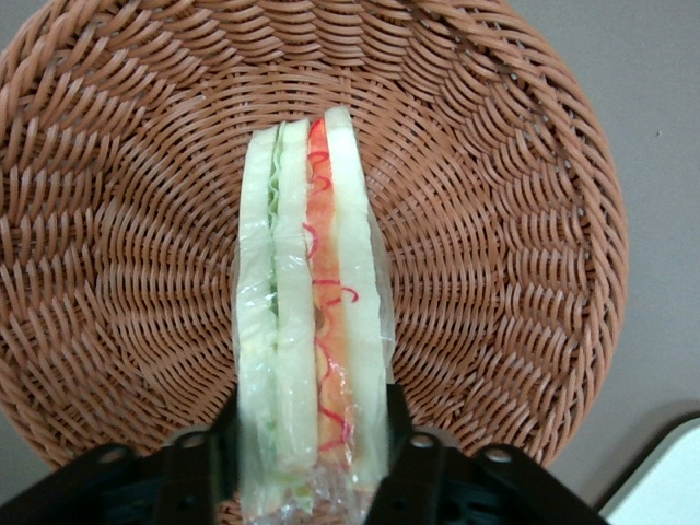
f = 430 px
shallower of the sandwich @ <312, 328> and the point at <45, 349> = sandwich @ <312, 328>
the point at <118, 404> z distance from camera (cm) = 23.2
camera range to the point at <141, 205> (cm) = 21.2
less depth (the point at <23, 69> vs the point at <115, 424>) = point at <23, 69>
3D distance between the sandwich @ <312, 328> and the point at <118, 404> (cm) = 16.4
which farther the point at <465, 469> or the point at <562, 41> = point at <562, 41>
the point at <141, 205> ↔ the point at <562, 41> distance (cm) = 22.5
